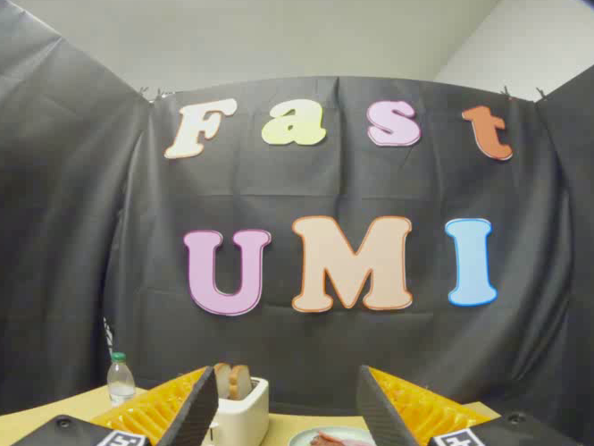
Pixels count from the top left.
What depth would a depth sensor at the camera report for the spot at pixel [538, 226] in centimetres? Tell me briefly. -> 71.4 cm or so.
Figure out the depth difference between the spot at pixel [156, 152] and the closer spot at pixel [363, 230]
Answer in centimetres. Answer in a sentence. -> The spot at pixel [156, 152] is 21.8 cm farther back.
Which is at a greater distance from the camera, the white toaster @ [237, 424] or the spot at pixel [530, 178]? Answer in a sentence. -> The spot at pixel [530, 178] is deeper.
